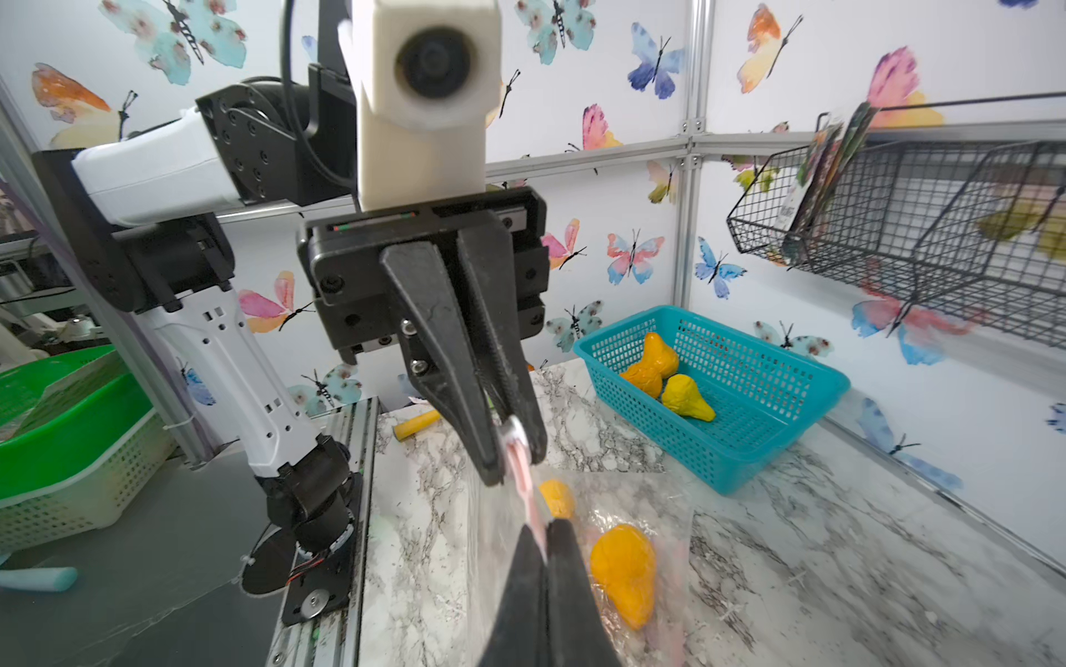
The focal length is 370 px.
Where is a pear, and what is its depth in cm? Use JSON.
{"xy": [625, 571], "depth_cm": 37.6}
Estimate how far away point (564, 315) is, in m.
0.862
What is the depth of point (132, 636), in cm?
42.8
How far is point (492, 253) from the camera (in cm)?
12.6
